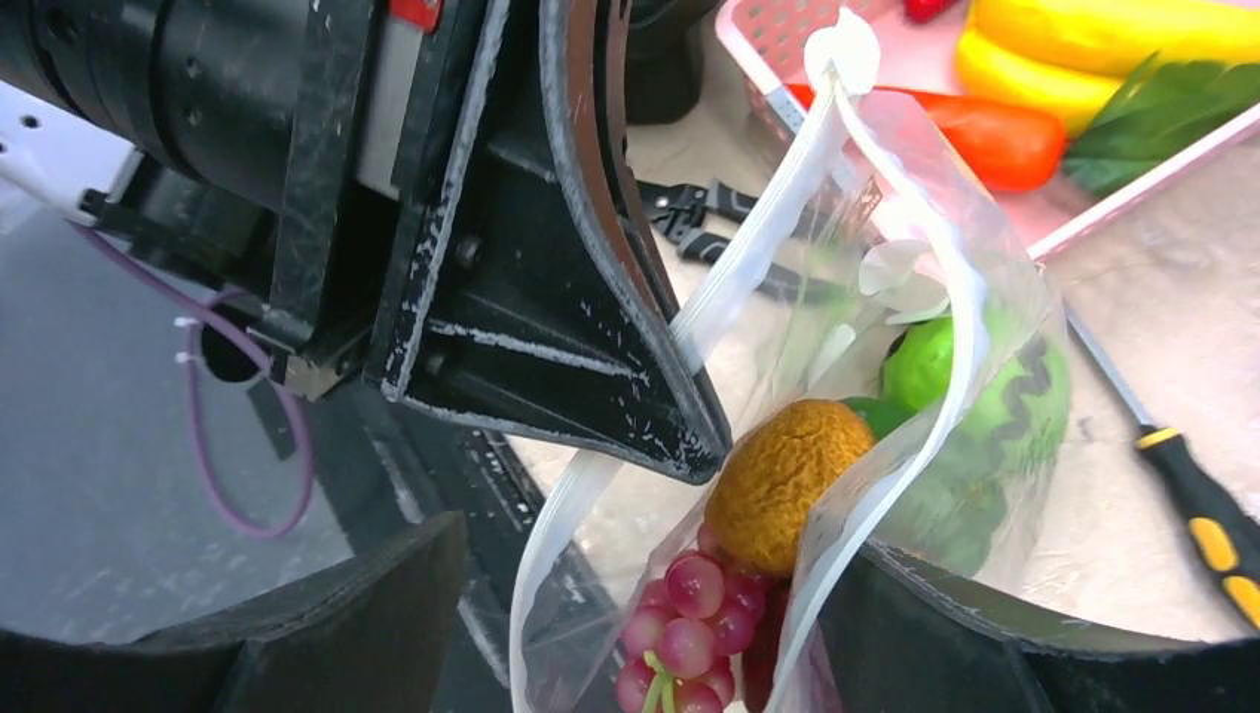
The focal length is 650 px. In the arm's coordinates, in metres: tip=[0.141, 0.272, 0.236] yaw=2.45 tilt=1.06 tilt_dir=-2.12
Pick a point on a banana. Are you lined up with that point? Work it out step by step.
Banana: pixel (1116, 45)
Where the gripper would land if lowered straight down: (734, 551)
Error right in the image ≈ 0.211 m
Error up in the image ≈ 0.234 m
Image right, in the arm's axes = (cos(yaw), sin(yaw)) = (cos(2.45), sin(2.45)) = (-0.770, 0.638)
Image up, in the arm's axes = (-sin(yaw), cos(yaw)) = (-0.638, -0.770)
Move = error right × image right + error up × image up = 0.211 × (-0.770, 0.638) + 0.234 × (-0.638, -0.770) = (-0.312, -0.046) m
Target = tip + move = (0.141, 0.272) + (-0.312, -0.046) = (-0.171, 0.226) m
Distance to move = √((-0.312)² + (-0.046)²) = 0.315 m
Lined up (within 0.02 m)? 0.315 ≥ 0.02, so no
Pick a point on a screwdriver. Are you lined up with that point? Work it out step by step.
Screwdriver: pixel (1205, 513)
Where the gripper would land if lowered straight down: (734, 551)
Error right in the image ≈ 0.218 m
Error up in the image ≈ 0.011 m
Image right, in the arm's axes = (cos(yaw), sin(yaw)) = (cos(2.45), sin(2.45)) = (-0.770, 0.638)
Image up, in the arm's axes = (-sin(yaw), cos(yaw)) = (-0.638, -0.770)
Move = error right × image right + error up × image up = 0.218 × (-0.770, 0.638) + 0.011 × (-0.638, -0.770) = (-0.175, 0.131) m
Target = tip + move = (0.141, 0.272) + (-0.175, 0.131) = (-0.034, 0.403) m
Distance to move = √((-0.175)² + 0.131²) = 0.219 m
Lined up (within 0.02 m)? 0.219 ≥ 0.02, so no
